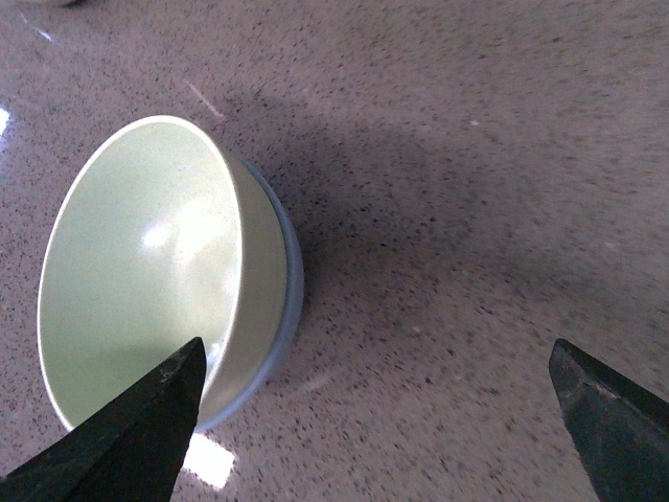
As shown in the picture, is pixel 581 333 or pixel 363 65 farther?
pixel 363 65

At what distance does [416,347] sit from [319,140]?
0.418 ft

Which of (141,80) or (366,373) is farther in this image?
(141,80)

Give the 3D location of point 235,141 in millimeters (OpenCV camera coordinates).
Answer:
(-62, -71, 259)

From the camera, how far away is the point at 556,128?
20.3cm

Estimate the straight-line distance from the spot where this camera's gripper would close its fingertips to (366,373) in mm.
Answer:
115

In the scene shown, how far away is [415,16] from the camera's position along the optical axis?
0.24m

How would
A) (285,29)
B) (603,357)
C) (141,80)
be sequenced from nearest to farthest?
1. (603,357)
2. (285,29)
3. (141,80)

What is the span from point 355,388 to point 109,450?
156 mm

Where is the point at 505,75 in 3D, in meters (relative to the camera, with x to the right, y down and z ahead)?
(0.089, -0.094, 0.215)

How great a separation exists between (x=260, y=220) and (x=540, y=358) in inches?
5.44

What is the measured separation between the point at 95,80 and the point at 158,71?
0.06 m

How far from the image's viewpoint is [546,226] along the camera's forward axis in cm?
19.6

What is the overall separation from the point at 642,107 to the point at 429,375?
0.529 ft

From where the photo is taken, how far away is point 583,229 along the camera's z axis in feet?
0.63

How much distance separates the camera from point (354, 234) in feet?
0.73

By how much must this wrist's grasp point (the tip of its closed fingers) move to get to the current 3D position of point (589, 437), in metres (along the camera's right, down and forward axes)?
(0.045, 0.016, -0.014)

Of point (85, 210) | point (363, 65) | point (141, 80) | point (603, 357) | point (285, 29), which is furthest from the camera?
point (141, 80)

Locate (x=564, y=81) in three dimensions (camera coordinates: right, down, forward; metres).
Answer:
(0.115, -0.087, 0.206)

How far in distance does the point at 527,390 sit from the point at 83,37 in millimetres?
389

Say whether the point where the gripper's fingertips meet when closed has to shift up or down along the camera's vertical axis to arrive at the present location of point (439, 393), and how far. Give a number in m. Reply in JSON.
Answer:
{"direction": "down", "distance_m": 0.043}

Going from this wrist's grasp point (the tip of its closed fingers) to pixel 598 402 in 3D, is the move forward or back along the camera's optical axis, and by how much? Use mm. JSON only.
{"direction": "back", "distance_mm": 17}

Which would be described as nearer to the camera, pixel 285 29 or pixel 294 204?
pixel 294 204

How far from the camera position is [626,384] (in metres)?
0.08

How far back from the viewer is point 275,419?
219mm

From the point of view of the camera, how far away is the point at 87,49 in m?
0.32

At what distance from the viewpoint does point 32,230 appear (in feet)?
0.98
